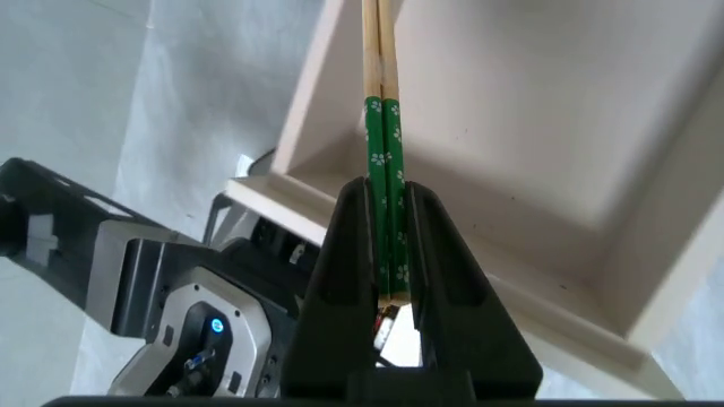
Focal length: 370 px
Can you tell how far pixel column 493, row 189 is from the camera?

Roughly 43.3 cm

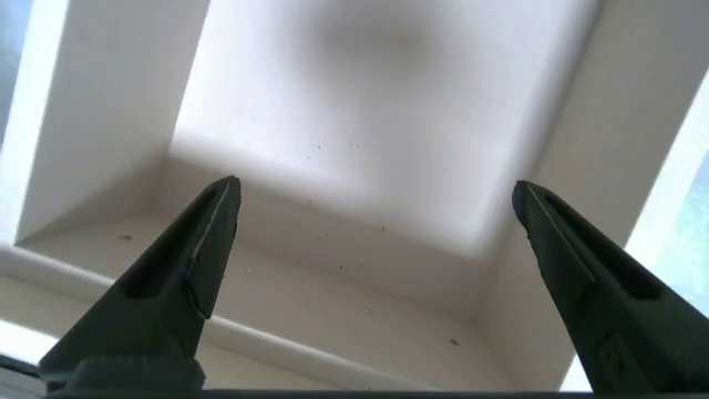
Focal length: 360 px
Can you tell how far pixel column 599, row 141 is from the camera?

Roughly 24.2 cm

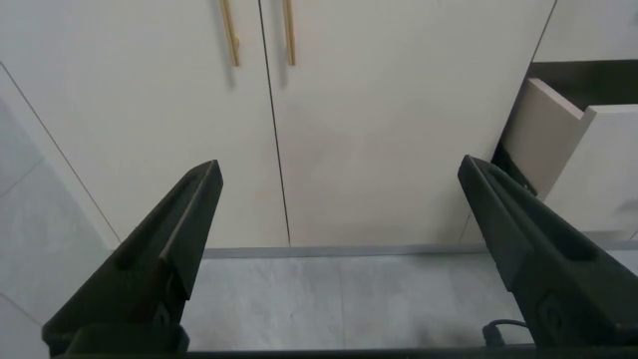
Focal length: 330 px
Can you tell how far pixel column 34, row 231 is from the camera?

Roughly 55.8 cm

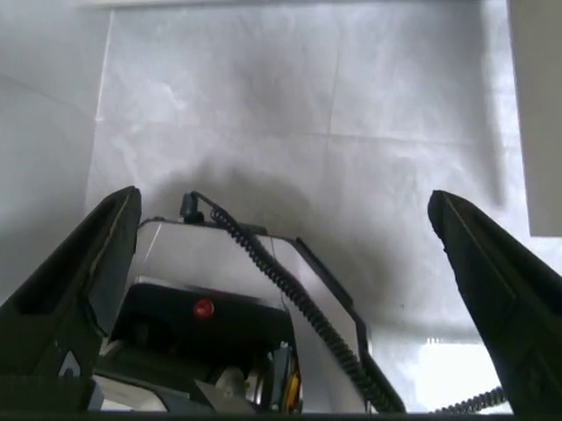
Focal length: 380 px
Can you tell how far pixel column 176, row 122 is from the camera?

Roughly 85.2 cm

